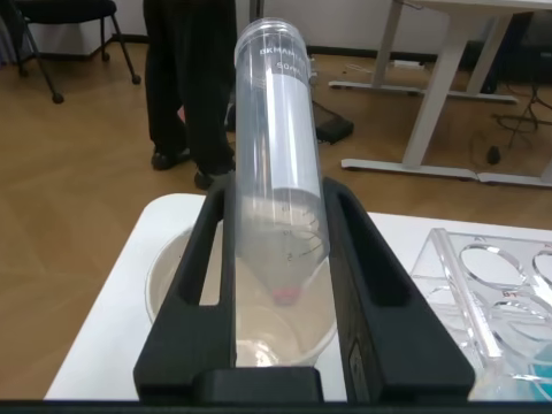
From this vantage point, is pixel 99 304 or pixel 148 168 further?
pixel 148 168

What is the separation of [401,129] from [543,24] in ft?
5.314

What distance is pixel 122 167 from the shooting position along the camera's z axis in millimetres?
1557

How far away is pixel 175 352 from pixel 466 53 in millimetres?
3289

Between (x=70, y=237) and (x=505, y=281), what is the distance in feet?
4.295

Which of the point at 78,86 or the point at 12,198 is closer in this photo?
the point at 12,198

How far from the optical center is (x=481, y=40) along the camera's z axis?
276.1 centimetres

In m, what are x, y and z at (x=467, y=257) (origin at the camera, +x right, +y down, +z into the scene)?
(0.100, 0.026, 0.202)

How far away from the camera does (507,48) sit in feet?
8.207

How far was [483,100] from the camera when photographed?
7.978 ft

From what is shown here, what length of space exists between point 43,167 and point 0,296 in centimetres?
69.0

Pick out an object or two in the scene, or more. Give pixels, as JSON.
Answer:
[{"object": "tube", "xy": [280, 173]}]

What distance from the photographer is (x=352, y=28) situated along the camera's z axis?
2.927 meters

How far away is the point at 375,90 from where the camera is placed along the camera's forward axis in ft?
8.003

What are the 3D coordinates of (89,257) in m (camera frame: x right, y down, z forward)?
(-0.603, 0.162, 1.152)

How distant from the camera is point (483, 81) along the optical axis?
94.30 inches

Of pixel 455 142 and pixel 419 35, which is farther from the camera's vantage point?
pixel 419 35

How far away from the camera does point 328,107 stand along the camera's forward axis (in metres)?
2.180
